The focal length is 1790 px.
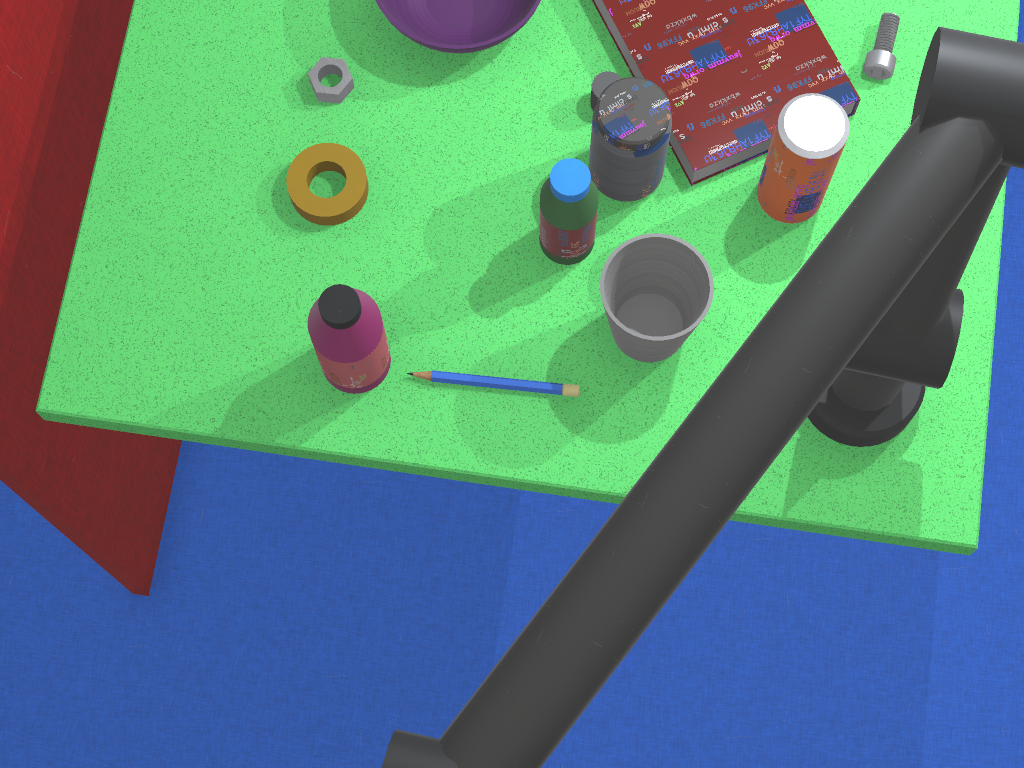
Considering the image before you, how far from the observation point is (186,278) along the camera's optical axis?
4.683ft

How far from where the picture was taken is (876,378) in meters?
1.278

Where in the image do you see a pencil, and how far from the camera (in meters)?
[499,382], 1.391 meters

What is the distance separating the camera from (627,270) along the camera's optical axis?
4.496 ft

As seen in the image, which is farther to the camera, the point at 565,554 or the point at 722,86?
the point at 565,554

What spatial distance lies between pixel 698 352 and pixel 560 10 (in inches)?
12.57

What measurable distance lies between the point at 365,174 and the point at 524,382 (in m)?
0.214

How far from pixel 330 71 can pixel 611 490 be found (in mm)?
420

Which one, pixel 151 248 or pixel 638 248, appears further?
pixel 151 248

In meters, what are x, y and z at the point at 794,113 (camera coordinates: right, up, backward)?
(0.208, 0.200, -1.319)

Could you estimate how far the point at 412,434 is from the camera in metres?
1.388

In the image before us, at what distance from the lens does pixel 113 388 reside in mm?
1401

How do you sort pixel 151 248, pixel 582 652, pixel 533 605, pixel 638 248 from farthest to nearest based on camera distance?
pixel 533 605 > pixel 151 248 > pixel 638 248 > pixel 582 652

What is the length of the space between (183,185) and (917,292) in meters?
0.610

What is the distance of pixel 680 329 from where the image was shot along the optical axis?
1.407m

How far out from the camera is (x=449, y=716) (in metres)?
2.131

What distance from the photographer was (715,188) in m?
1.446

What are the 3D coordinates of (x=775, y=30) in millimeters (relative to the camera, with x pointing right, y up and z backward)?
(215, 288, -1455)
